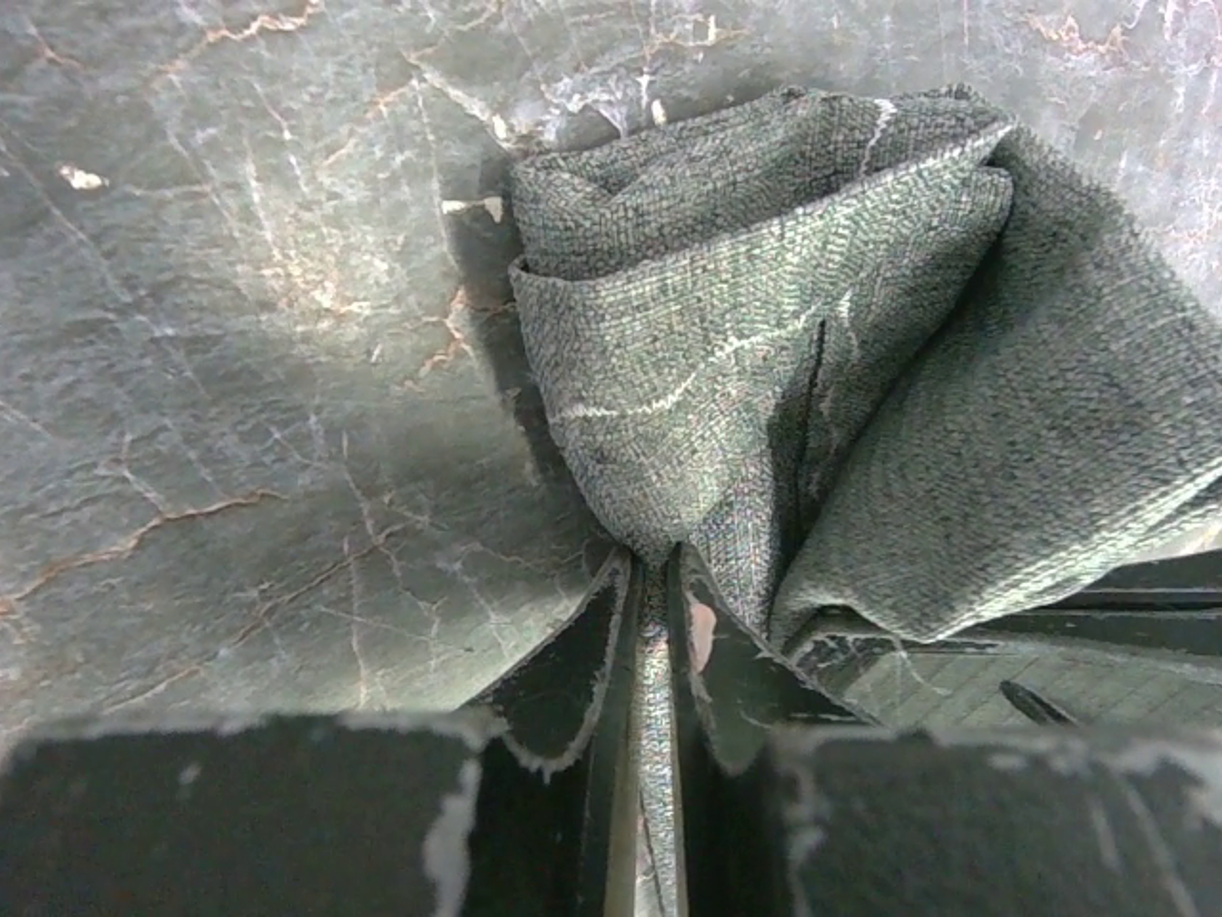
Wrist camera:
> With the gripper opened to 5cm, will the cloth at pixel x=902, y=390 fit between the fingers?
No.
